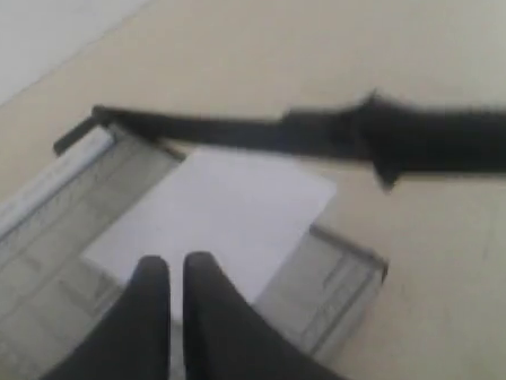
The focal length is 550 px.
The forward distance from the fingertips along the approach axis to the grey gridded board at pixel (27, 249) is 21.5 centimetres.
The left/right displacement of the grey gridded board at pixel (27, 249) relative to the tool tip is 9.4 centimetres to the left.
Looking down the gripper's axis, the fingertips are behind the cutter blade at pixel (320, 132) by 15.3 centimetres.
Lining my fingers up with the cutter blade at pixel (320, 132) takes a sideways move of 6.9 centimetres to the right.
